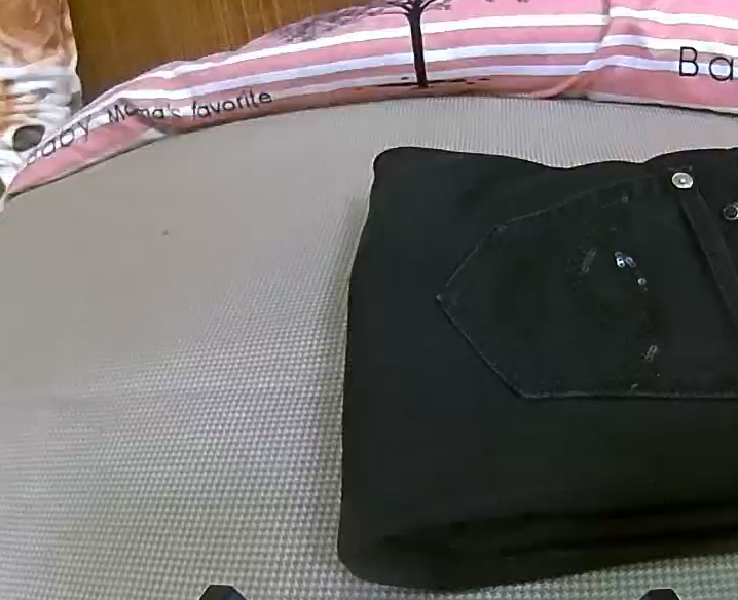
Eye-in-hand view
In camera coordinates, the pink striped pillow seen at column 641, row 41 has a depth of 0.398m.
Between the spot at column 230, row 533 and the grey mattress seen at column 74, row 399, the one that lies farther from the camera is the grey mattress seen at column 74, row 399.
Relative to the camera, the spot at column 152, row 50 sits at a depth of 0.668m.
Comparing how far the spot at column 632, row 98 and the spot at column 638, row 568 are from the camera, the farther is the spot at column 632, row 98.
As the crow flies, the pink striped pillow seen at column 641, row 41 to the grey mattress seen at column 74, row 399 is 0.424m.
The estimated depth of the spot at column 553, row 491 from the camera is 0.172m.
